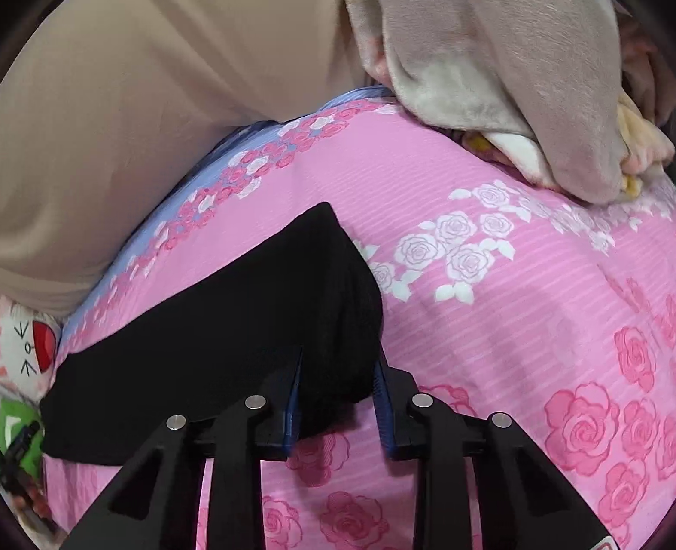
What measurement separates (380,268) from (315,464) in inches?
4.37

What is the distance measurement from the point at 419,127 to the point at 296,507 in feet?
1.027

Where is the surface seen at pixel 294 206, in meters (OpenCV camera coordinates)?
(-0.038, -0.061, 0.230)

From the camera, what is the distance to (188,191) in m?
0.413

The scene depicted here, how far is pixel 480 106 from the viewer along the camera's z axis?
0.183 metres

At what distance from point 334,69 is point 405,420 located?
1.395ft

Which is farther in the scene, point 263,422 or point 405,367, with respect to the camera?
point 405,367

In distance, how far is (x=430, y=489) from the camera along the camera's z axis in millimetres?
41

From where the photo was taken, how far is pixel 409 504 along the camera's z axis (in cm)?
7.4

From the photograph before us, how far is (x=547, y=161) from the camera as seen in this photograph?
16.5cm

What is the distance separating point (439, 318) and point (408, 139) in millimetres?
181

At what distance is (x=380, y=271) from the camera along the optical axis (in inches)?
5.96

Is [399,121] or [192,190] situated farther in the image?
[192,190]

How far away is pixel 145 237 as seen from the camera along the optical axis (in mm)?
427

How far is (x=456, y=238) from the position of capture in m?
0.141

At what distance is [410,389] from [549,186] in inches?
8.55

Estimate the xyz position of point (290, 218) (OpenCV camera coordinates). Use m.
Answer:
(-0.041, -0.049, 0.222)

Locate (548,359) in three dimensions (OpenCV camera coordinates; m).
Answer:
(0.092, 0.036, 0.085)

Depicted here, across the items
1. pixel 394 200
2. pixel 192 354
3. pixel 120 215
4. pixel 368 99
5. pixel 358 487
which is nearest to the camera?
pixel 358 487

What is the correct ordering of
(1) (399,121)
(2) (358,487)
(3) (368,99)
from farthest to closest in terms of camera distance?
1. (3) (368,99)
2. (1) (399,121)
3. (2) (358,487)

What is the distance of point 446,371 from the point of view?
10.4 cm

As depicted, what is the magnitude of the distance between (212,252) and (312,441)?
0.214m

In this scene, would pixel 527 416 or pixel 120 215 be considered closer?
pixel 527 416
